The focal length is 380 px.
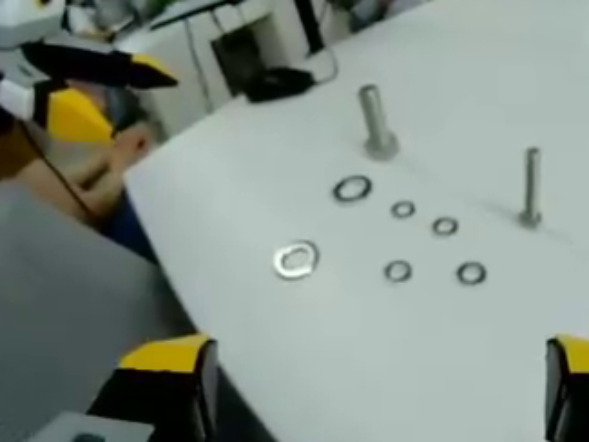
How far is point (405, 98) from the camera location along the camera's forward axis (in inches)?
16.45

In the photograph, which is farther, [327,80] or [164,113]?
[164,113]

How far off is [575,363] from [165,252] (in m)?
0.345

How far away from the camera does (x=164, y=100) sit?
207.1 centimetres

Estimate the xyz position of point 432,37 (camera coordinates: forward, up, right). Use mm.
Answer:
(550, 302, 220)

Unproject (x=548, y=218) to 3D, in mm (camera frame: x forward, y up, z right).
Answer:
(225, -2, 174)

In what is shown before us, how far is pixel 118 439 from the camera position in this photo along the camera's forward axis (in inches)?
2.55

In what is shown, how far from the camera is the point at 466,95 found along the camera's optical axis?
37.7cm

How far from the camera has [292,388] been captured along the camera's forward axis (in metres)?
0.214

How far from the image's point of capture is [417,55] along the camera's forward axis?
507mm

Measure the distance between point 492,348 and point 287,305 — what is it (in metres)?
0.137

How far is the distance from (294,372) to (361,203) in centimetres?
15.0

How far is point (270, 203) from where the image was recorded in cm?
35.7

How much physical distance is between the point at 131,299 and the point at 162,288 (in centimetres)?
5.4

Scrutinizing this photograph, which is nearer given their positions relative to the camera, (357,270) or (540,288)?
(540,288)

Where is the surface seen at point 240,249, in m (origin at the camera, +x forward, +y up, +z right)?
(0.325, -0.024, -0.046)

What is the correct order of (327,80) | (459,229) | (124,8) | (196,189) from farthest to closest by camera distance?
(124,8) → (327,80) → (196,189) → (459,229)

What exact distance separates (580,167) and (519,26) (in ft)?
1.270

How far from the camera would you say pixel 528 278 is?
0.202 metres

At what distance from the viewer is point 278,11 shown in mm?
1997

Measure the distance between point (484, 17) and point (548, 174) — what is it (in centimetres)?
47.5

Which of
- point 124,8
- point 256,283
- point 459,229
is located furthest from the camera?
point 124,8

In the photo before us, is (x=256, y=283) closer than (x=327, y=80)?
Yes
